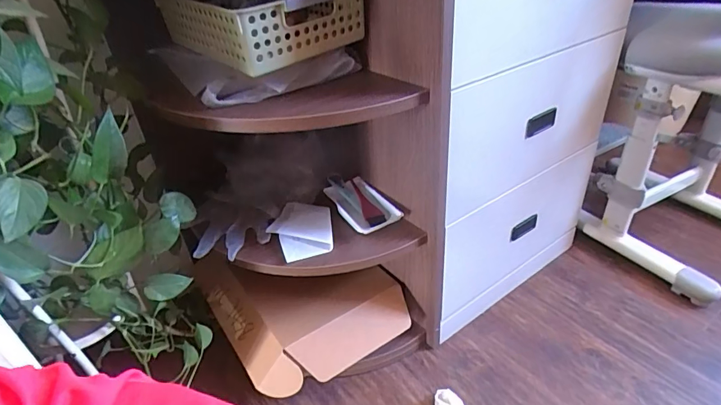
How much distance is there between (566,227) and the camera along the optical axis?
3.372ft

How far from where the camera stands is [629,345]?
2.762 ft

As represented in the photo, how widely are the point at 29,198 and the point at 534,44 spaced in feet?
2.290

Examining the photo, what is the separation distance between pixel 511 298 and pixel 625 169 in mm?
388

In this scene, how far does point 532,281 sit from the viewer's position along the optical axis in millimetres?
1002

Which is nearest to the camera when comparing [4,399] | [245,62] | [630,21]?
[4,399]

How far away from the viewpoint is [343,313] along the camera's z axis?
2.613 feet

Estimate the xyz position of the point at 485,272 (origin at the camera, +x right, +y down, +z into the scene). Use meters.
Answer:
(0.256, 0.143, 0.874)

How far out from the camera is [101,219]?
558 mm

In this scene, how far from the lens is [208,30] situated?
0.571m

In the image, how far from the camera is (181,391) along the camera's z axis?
28.3cm

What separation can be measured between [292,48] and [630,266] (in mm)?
948

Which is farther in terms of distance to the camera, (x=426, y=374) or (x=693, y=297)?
(x=693, y=297)

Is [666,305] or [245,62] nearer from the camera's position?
[245,62]

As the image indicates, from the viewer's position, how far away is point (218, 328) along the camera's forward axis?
0.879m

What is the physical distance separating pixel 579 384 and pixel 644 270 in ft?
1.293

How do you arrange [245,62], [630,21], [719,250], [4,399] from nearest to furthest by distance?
[4,399] → [245,62] → [630,21] → [719,250]

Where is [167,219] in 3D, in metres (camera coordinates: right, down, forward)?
(-0.261, 0.023, 0.578)

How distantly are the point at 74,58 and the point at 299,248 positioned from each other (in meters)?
0.439

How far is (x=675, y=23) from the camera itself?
80.0 cm

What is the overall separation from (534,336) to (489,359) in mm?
116

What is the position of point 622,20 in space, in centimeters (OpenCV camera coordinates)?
(46.7, -32.5, 76.1)
